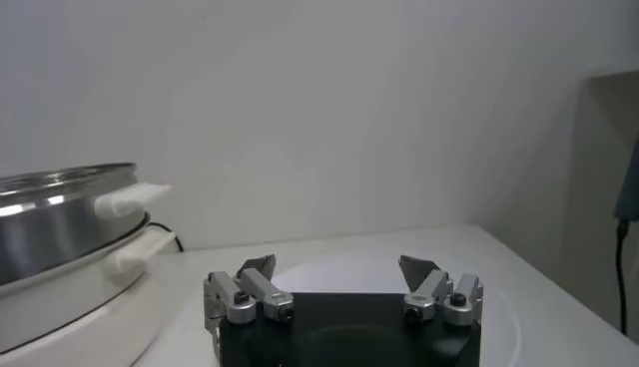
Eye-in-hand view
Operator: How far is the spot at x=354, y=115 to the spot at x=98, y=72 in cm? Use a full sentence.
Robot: Measured in 3D, the distance from the spot at x=354, y=115 to the spot at x=98, y=72 is 51.9cm.
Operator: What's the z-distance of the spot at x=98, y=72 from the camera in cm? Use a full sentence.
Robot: Along the camera's viewing axis, the spot at x=98, y=72 is 64.8cm out.
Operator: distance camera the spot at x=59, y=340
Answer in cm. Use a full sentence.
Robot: Relative to the camera, the spot at x=59, y=340 sits at a depth of 28.9cm.
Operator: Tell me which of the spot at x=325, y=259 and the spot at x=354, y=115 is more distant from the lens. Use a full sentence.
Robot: Of the spot at x=325, y=259 and the spot at x=354, y=115, the more remote from the camera is the spot at x=354, y=115.
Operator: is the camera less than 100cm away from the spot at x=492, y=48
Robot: yes
